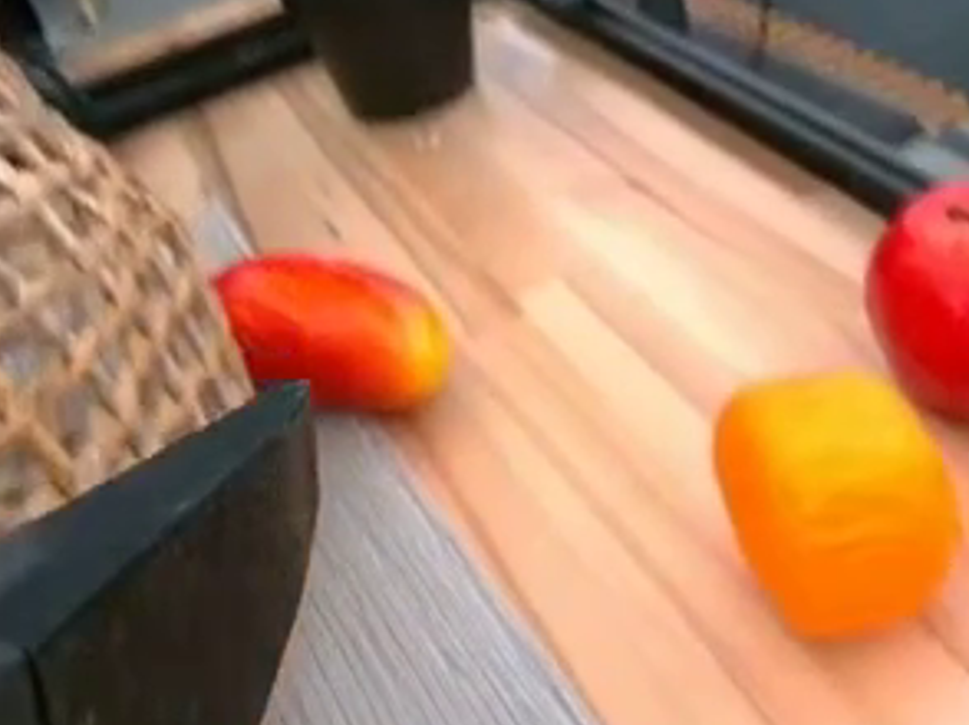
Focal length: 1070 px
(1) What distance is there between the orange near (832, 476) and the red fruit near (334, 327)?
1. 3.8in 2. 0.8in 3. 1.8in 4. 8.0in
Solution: 4
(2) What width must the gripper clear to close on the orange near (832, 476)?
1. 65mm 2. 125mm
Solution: 1
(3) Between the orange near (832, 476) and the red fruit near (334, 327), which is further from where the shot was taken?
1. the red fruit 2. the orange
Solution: 1
